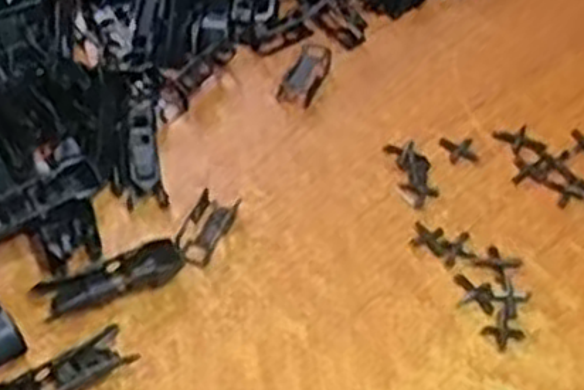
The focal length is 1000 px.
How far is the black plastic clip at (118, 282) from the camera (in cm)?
45.9
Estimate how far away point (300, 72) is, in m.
0.555
